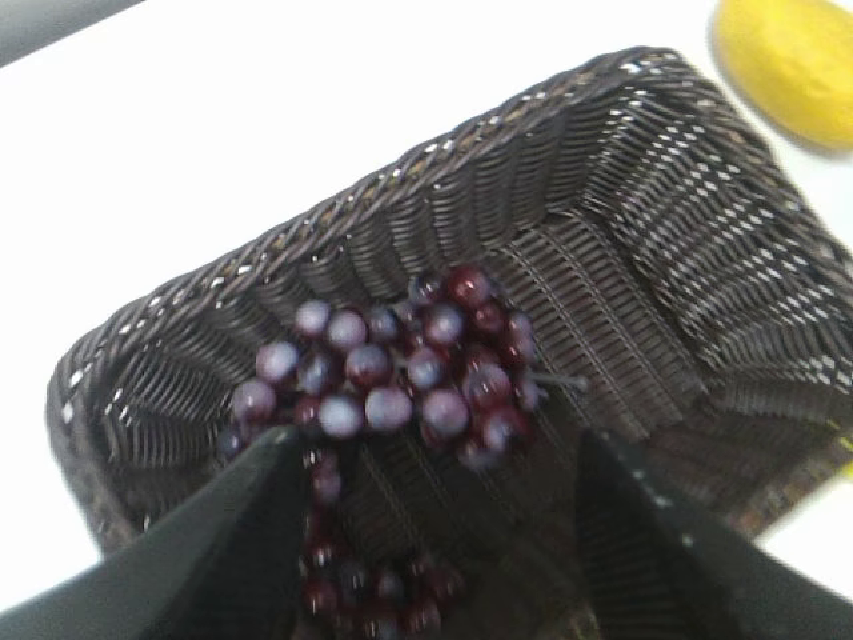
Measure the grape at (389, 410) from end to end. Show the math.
Actual span: about 1.9 cm
Opposite edges: (365, 410), (411, 410)
Span in the image = 411 - 365 = 46 px
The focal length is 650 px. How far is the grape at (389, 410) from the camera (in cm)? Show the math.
Depth = focal length * actual span / span in the image = 650 * 1.9 / 46 = 26.8 cm
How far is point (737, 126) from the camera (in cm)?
26.6
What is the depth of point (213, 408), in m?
0.316
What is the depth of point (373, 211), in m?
0.261
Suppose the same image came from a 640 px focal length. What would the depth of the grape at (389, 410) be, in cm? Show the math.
Depth = focal length * actual span / span in the image = 640 * 1.9 / 46 = 26.4 cm
